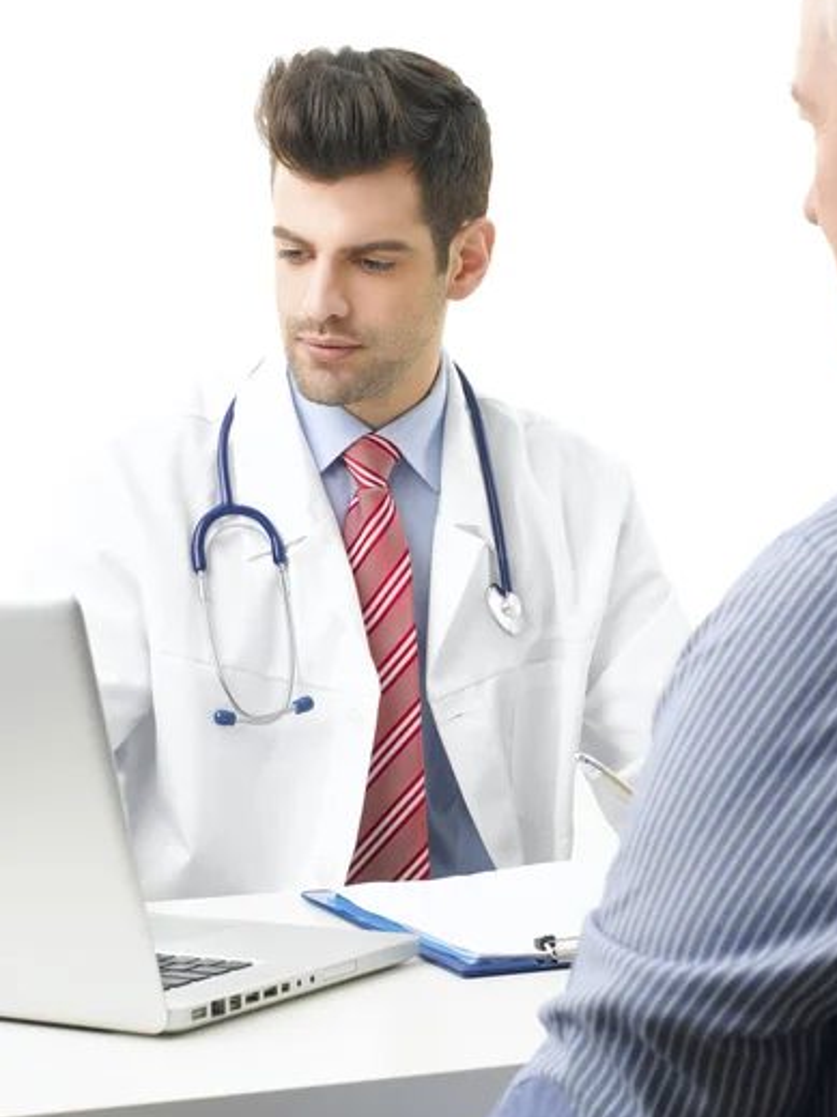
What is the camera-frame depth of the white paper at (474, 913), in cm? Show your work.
Edge pixels: (346, 898), (608, 867)
True size parallel to the image plane ≈ 15.0 cm
Size in the image = sqrt((608 - 346)^2 + (898 - 867)^2) = 264 px
Focal length ≈ 3390 px
Distance = focal length * true size / size in the image = 3390 * 15.0 / 264 = 192.6 cm
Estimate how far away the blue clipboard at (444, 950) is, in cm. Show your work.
Edge pixels: (304, 899), (573, 954)
True size parallel to the image plane ≈ 14.9 cm
Size in the image = sqrt((573 - 304)^2 + (954 - 899)^2) = 275 px
Distance = focal length * true size / size in the image = 3390 * 14.9 / 275 = 183.7 cm
